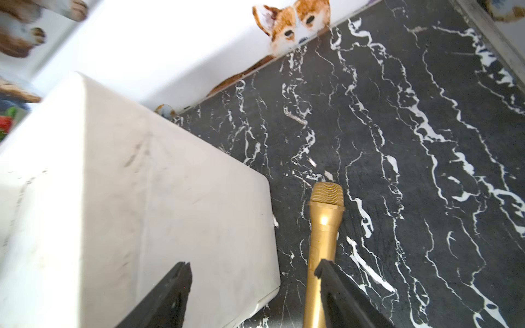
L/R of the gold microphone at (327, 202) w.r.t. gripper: right
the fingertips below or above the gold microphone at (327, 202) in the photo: below
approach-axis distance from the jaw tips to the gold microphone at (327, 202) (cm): 14
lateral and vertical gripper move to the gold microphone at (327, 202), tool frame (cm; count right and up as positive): [9, -6]
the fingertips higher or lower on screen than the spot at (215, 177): lower
